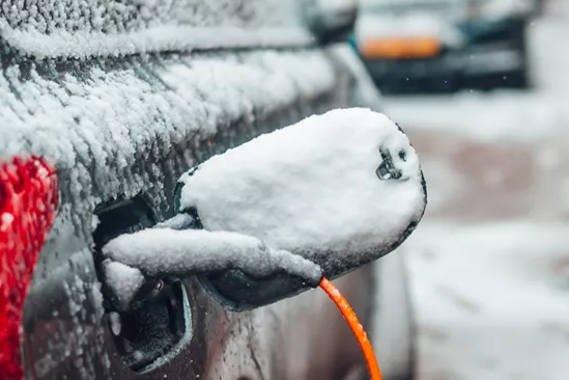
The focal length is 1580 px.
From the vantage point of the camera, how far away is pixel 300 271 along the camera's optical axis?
2.17 m

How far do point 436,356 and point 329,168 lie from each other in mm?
3651

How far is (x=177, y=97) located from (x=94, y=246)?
56cm

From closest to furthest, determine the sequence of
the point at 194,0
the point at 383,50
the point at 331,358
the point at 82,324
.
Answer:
the point at 82,324 < the point at 194,0 < the point at 331,358 < the point at 383,50

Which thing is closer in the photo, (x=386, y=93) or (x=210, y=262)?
(x=210, y=262)

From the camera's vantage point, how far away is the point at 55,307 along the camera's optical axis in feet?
6.27

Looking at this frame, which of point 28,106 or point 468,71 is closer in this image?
point 28,106

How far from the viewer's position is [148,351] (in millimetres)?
2226

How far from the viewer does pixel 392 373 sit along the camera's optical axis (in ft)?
14.8

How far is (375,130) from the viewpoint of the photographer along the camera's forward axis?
2314mm

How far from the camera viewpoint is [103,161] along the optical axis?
2.13m

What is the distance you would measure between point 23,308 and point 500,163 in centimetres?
795

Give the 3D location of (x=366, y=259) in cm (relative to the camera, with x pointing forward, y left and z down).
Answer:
(235, -12, 10)

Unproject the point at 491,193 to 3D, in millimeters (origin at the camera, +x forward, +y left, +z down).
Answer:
(8746, -1155, 20)

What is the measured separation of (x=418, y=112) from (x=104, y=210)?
9646 millimetres

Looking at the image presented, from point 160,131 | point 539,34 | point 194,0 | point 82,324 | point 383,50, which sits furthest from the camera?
point 539,34

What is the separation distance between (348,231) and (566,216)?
235 inches

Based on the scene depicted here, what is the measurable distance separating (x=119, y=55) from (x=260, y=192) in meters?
0.42

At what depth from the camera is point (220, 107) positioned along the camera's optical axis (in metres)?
2.78

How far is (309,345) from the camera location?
340cm

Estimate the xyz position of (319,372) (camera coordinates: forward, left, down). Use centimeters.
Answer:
(355, -8, 41)

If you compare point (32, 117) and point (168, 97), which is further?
point (168, 97)

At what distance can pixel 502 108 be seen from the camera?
38.6 feet
